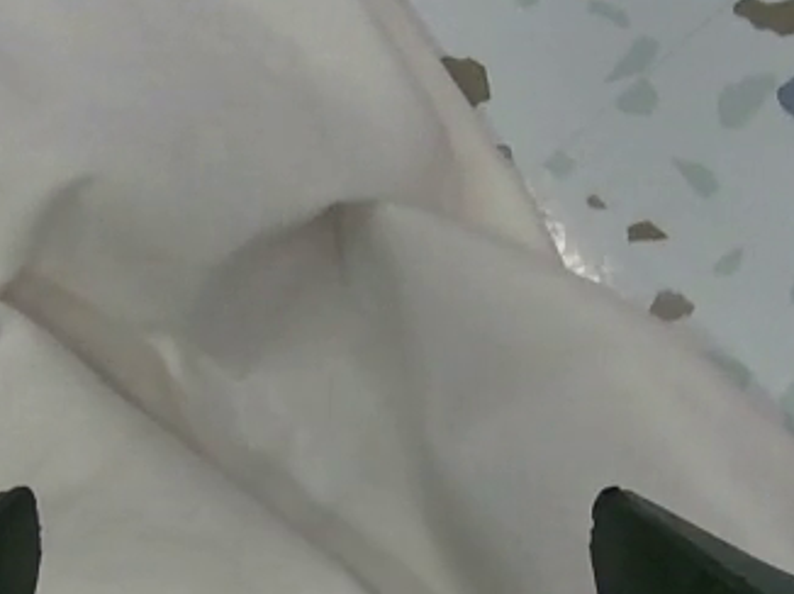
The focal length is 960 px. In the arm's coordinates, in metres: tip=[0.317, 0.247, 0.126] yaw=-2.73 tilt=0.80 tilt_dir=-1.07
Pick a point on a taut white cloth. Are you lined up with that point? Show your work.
Taut white cloth: pixel (1, 139)
Where the gripper would land if it went straight down: (357, 430)
Offset right in the image ≈ -0.076 m
Offset up in the image ≈ 0.069 m
Image right, in the arm's axes = (cos(yaw), sin(yaw)) = (cos(-2.73), sin(-2.73)) = (-0.916, -0.400)
Image up, in the arm's axes = (-sin(yaw), cos(yaw)) = (0.400, -0.916)
Move = offset right · image right + offset up · image up = -0.076 · (-0.916, -0.400) + 0.069 · (0.400, -0.916) = (0.097, -0.033) m
Goal = tip + move = (0.317, 0.247) + (0.097, -0.033) = (0.414, 0.214) m
Length of the move = √(0.097² + (-0.033)²) = 0.102 m
Lined up (within 0.02 m)? 0.102 ≥ 0.02, so no
